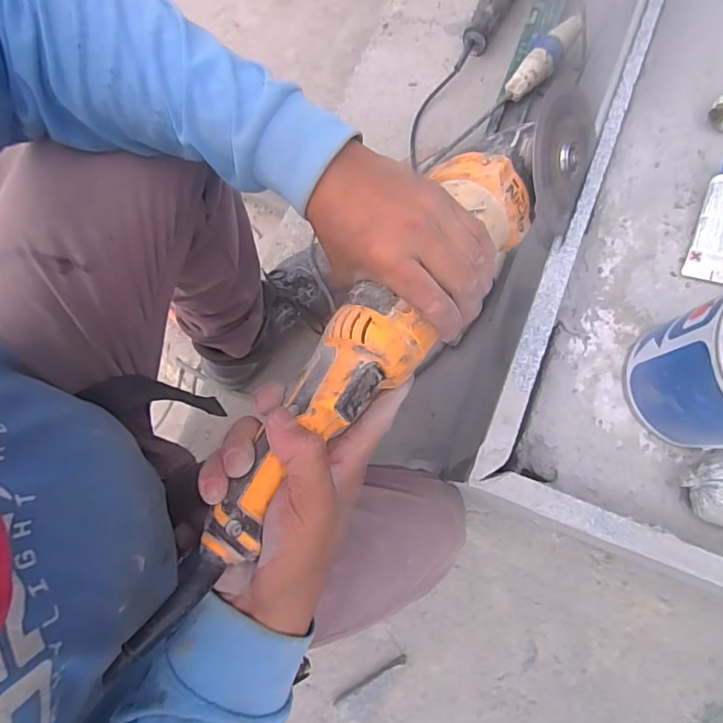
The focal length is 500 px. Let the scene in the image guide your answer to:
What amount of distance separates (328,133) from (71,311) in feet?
0.85

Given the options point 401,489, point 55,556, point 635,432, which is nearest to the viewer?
point 55,556

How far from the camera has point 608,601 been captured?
709 mm

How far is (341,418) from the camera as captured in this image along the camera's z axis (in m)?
0.29

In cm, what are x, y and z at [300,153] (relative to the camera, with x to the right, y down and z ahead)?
(-3.4, -12.5, 30.4)

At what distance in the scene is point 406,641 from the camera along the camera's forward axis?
725 mm

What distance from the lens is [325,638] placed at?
512mm

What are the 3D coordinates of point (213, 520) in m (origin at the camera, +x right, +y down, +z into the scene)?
(-0.073, 0.081, 0.263)

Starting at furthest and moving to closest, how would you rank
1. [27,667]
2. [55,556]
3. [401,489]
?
1. [401,489]
2. [55,556]
3. [27,667]

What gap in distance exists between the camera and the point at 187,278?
548 mm

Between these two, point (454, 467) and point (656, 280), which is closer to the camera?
point (656, 280)

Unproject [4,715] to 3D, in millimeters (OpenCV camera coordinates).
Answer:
(-140, 141, 215)

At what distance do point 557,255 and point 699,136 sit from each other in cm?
21.3

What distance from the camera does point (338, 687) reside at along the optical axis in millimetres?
720

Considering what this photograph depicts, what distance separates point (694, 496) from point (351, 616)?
33.4cm

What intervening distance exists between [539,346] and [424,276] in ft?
0.41

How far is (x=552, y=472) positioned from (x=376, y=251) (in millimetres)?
225

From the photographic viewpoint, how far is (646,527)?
325mm

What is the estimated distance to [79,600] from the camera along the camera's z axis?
276 millimetres

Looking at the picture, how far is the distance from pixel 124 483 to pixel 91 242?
0.18 m

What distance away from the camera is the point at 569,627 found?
0.71m

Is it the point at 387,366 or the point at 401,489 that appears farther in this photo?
the point at 401,489

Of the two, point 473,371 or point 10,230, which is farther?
point 473,371
